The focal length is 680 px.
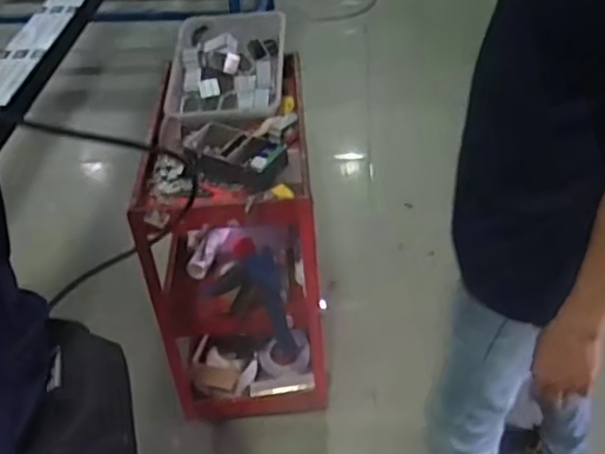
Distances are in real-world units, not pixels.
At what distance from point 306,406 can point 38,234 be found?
133.8cm

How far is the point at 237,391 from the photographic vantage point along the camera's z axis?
1741 mm

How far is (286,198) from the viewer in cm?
138.3

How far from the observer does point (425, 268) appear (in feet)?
7.677

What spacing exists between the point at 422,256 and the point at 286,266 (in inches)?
33.42

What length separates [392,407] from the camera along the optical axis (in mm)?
1767

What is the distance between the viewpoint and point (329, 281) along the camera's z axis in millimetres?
2221

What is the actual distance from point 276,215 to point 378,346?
0.576 meters

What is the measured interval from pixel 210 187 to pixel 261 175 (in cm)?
11.1

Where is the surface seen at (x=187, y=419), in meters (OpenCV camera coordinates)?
(-0.278, 0.465, 1.673)

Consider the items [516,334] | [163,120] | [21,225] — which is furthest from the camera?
[21,225]

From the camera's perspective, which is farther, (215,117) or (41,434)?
(215,117)

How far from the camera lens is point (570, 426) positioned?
1441 millimetres

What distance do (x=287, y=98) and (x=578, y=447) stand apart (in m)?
1.072

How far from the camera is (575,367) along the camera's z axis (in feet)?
2.974

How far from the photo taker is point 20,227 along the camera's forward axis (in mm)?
2532

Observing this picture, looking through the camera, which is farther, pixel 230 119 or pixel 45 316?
pixel 230 119

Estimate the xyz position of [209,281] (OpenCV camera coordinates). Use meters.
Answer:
(-0.229, 0.135, 1.705)

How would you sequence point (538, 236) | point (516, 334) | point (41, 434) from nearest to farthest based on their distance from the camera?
point (41, 434), point (538, 236), point (516, 334)

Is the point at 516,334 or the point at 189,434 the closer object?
the point at 516,334

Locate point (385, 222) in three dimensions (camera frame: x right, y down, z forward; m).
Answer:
(0.303, -0.015, 2.475)

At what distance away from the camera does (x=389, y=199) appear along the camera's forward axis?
2.470 m

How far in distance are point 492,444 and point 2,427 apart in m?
0.857
